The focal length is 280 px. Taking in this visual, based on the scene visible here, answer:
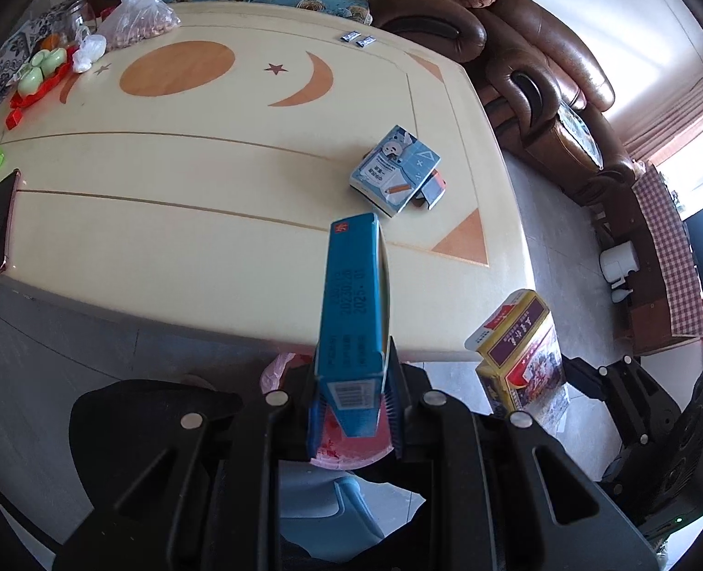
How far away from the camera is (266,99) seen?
1.040 feet

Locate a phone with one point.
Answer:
[0, 225]

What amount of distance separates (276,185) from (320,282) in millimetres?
118

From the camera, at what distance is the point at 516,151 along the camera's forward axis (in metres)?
1.28

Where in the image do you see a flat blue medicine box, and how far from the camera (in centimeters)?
(355,299), 7.9 centimeters

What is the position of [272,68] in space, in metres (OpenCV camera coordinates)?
(-0.129, -0.345, 0.341)

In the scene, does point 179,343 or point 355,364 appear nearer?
point 355,364

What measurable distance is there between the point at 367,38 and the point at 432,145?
0.35 m

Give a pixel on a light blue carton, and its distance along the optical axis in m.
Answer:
(394, 170), 0.273 m

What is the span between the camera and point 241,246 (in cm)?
25.4

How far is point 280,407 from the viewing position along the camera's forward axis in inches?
2.94

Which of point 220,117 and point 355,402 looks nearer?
point 355,402

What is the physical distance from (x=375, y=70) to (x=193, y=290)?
494 millimetres

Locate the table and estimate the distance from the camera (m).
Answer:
(173, 202), 0.240 m

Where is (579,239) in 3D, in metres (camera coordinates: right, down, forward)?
(1.543, -0.299, 1.440)

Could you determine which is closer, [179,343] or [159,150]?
[159,150]

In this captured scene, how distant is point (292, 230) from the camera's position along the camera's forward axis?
0.905 feet

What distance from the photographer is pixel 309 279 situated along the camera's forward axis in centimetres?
26.8

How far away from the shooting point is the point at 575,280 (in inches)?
49.80

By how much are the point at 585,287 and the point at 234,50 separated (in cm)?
195.3

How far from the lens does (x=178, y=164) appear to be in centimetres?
25.1
